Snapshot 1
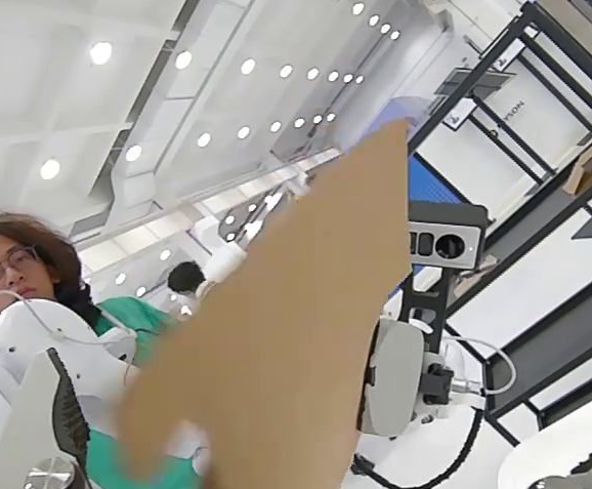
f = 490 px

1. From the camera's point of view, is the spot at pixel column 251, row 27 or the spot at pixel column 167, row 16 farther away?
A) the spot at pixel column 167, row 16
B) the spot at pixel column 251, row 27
B) the spot at pixel column 251, row 27
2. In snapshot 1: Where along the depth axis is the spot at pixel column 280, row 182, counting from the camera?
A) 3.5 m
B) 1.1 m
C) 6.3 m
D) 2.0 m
C) 6.3 m
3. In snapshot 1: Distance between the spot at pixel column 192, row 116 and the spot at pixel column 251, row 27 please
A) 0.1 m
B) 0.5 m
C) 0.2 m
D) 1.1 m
D) 1.1 m
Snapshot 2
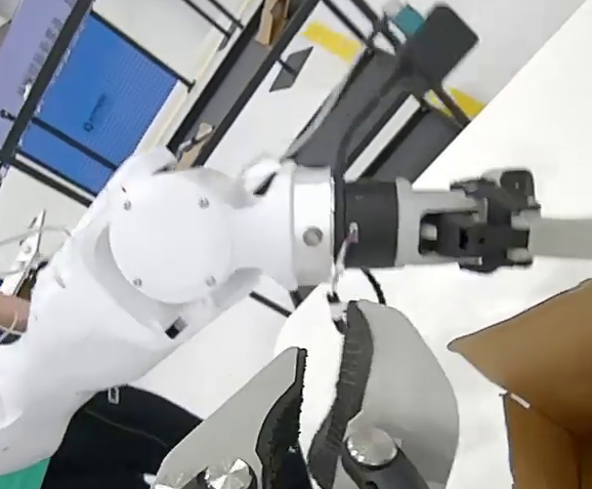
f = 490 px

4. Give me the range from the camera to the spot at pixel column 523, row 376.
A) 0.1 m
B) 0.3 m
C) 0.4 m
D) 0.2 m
B) 0.3 m
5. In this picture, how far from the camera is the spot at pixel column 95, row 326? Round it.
0.3 m
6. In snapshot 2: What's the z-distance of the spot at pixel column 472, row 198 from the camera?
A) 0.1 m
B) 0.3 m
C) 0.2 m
B) 0.3 m
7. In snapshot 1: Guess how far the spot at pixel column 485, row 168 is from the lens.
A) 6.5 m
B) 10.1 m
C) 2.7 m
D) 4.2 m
D) 4.2 m
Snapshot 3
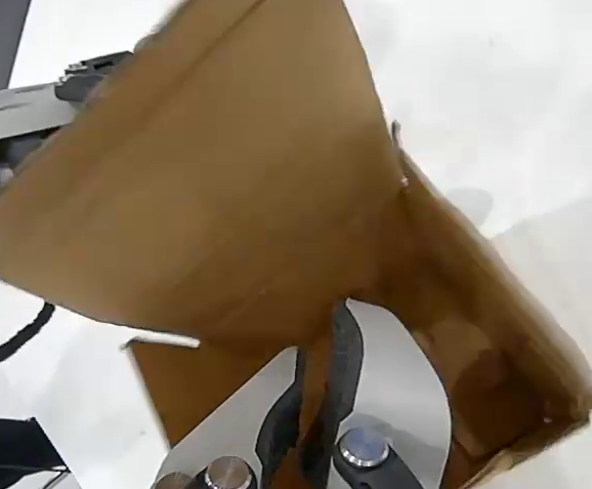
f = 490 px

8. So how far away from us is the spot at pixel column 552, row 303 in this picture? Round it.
0.2 m
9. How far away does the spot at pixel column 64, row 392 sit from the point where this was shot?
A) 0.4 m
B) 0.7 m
A) 0.4 m
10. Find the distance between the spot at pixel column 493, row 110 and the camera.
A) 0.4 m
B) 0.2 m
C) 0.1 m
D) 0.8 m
B) 0.2 m
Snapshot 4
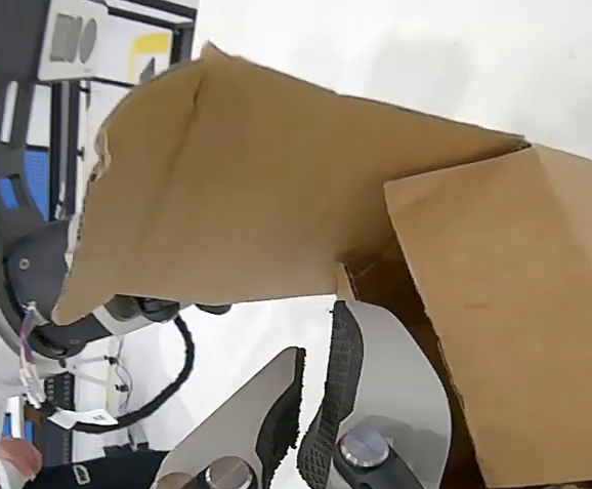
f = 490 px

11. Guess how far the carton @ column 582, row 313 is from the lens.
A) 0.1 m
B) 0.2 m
A) 0.1 m
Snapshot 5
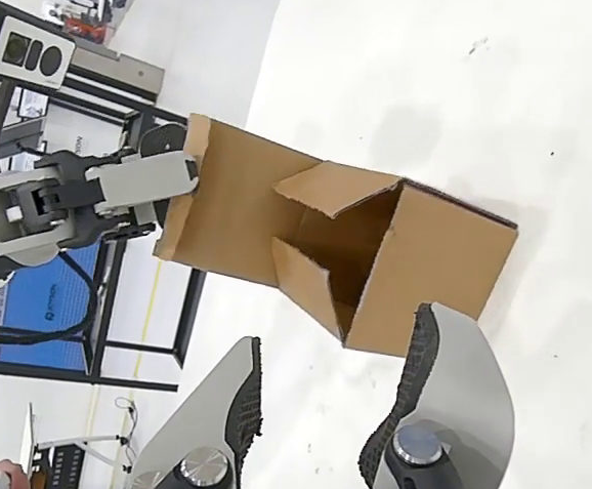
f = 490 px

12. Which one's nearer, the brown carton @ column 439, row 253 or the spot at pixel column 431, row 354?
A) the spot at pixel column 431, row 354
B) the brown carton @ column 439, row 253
A) the spot at pixel column 431, row 354
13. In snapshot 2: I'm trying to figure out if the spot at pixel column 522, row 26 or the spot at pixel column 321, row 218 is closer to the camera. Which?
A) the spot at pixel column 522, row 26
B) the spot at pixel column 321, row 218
B) the spot at pixel column 321, row 218
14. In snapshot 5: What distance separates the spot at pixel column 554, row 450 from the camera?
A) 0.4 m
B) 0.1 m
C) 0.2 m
C) 0.2 m
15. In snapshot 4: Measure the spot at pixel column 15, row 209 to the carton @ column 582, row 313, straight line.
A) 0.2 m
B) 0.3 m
A) 0.2 m
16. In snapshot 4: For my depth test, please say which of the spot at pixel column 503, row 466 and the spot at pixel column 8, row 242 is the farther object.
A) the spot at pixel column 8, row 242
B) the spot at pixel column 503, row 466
A) the spot at pixel column 8, row 242
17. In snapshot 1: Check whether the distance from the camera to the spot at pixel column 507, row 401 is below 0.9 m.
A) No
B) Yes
A) No
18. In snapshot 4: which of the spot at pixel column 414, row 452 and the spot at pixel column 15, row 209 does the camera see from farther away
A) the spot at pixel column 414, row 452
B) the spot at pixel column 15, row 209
B) the spot at pixel column 15, row 209
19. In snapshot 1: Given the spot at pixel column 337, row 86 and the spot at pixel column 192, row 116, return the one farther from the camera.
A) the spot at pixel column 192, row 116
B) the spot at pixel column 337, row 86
B) the spot at pixel column 337, row 86
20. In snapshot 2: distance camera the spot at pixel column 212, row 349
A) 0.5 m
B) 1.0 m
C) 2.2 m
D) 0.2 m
C) 2.2 m
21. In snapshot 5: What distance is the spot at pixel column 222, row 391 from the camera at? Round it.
0.1 m
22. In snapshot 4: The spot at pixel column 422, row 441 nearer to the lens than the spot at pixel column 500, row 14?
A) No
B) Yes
B) Yes
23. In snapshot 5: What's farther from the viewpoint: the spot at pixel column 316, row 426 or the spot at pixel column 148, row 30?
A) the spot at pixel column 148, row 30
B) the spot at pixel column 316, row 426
A) the spot at pixel column 148, row 30
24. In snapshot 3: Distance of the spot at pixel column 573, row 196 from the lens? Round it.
0.2 m
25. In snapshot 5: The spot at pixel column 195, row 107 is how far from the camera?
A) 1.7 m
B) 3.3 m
B) 3.3 m
